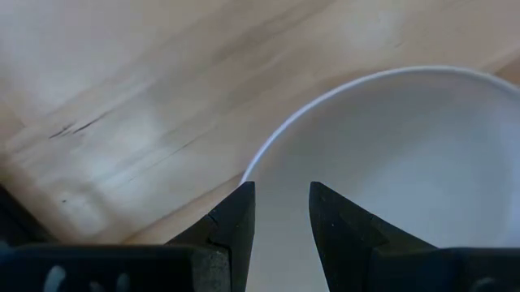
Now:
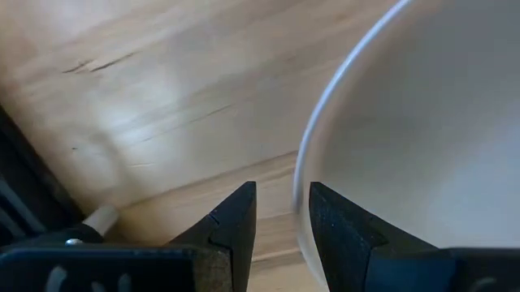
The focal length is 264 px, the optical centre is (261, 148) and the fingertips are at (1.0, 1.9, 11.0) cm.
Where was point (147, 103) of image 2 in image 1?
[126, 149]
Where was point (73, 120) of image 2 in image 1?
[60, 177]
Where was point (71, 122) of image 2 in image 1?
[59, 179]
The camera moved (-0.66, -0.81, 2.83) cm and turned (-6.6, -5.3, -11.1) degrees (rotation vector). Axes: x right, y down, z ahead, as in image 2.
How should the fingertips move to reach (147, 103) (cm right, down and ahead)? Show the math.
Match in image 1: (126, 149)
Lens distortion: small, but the shift is too small to rely on once the turn is undone
Depth ≈ 11.6 cm
Right of the camera = (x - centre x) · depth / focal length = (147 - 261) · 11.6 / 264 = -5.0 cm
Down from the camera = (y - centre y) · depth / focal length = (103 - 148) · 11.6 / 264 = -2.0 cm
Offset = (right, down, depth) - fingertips = (-5.0, -2.0, 11.6) - (1.0, 1.9, 11.0) = (-6.0, -3.9, 0.6) cm
Would the fingertips close on that exact spot? no
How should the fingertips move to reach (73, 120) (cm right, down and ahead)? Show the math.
Match in image 1: (60, 177)
Lens distortion: small
Corrected for the turn = (60, 177) rotated by (6.6, 5.3, 11.1) degrees = (97, 111)
Disparity in x = 97 - 73 = 24 px
Pixels from centre = 97 - 261 = -164 px
Depth = (focal length · move right - pixels from centre · move ahead) / disparity = (264 · (-0.66) - (-164) · 2.83) / 24 = (-174.24 - (-464.12)) / 24 = 289.88 / 24 = 12.1 cm
Right of the camera = (x - centre x) · depth / focal length = (73 - 261) · 12.1 / 264 = -8.6 cm
Down from the camera = (y - centre y) · depth / focal length = (120 - 148) · 12.1 / 264 = -1.3 cm
Offset = (right, down, depth) - fingertips = (-8.6, -1.3, 12.1) - (1.0, 1.9, 11.0) = (-9.6, -3.2, 1.1) cm
Would the fingertips close on that exact spot? no
